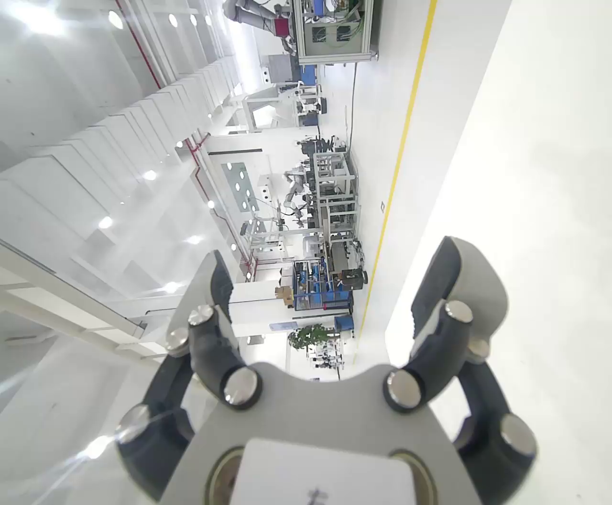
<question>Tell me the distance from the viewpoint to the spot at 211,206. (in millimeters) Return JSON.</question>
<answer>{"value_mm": 5751}</answer>
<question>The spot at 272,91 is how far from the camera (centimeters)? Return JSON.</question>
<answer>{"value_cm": 467.0}</answer>
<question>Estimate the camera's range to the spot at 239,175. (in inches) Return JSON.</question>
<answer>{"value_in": 234.7}</answer>
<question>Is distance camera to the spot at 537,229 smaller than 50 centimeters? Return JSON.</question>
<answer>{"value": true}</answer>
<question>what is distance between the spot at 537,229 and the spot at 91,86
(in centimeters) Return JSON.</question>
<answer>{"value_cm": 469.5}</answer>
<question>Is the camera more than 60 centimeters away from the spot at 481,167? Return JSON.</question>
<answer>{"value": false}</answer>
